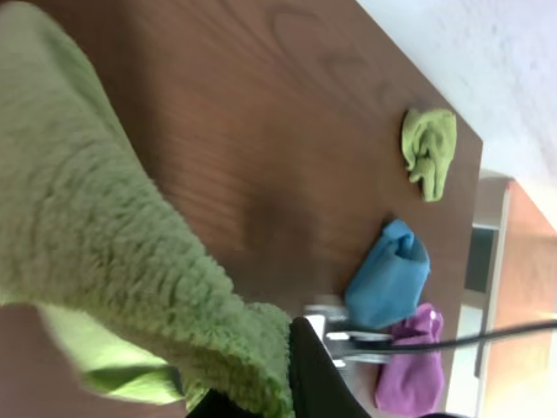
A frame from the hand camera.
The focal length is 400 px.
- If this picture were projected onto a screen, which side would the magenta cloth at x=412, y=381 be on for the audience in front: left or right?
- right
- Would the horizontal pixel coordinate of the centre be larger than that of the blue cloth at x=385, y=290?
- no
